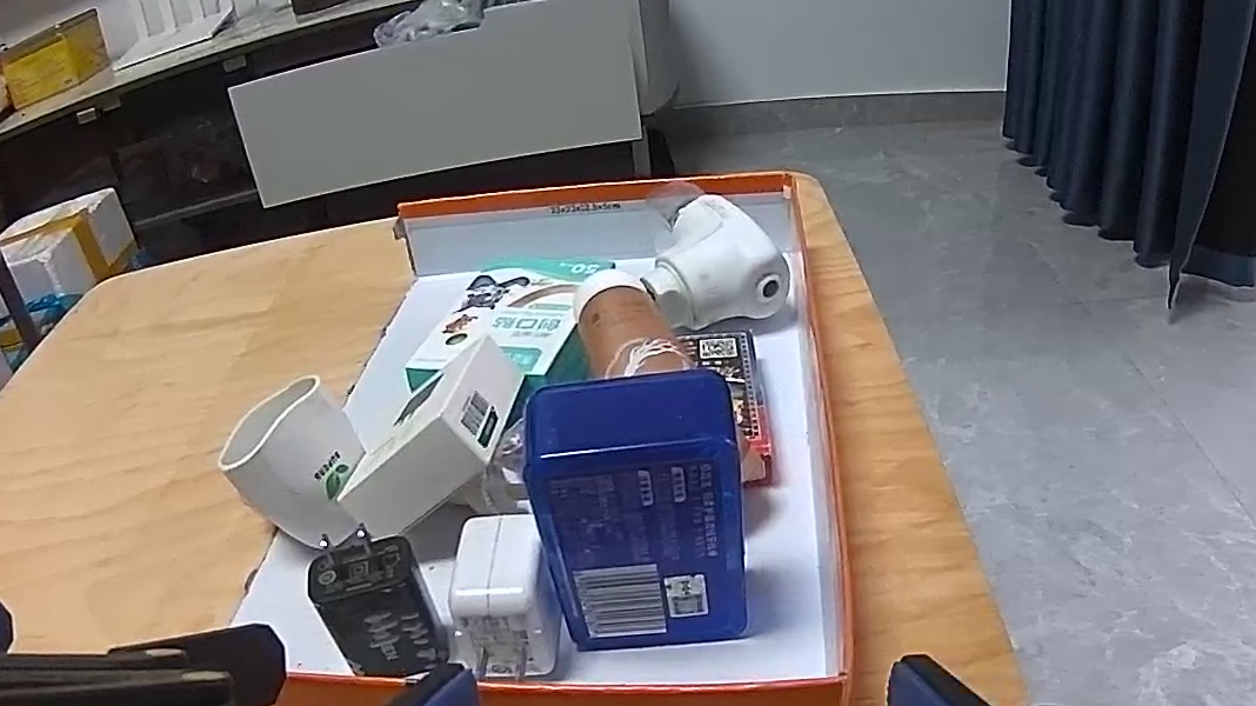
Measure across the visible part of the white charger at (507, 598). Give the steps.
True size: about 3.2 cm
Opposite edges: (449, 605), (553, 593)
Size in pixels = sqrt((553 - 449)^2 + (605 - 593)^2) = 105 px
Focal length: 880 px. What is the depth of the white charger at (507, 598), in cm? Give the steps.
Depth = focal length * true size / size in pixels = 880 * 3.2 / 105 = 26.8 cm
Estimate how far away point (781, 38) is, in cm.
157.6
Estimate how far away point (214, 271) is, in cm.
57.5
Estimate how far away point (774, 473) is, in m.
0.342
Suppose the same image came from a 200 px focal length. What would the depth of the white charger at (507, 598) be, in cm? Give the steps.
Depth = focal length * true size / size in pixels = 200 * 3.2 / 105 = 6.1 cm
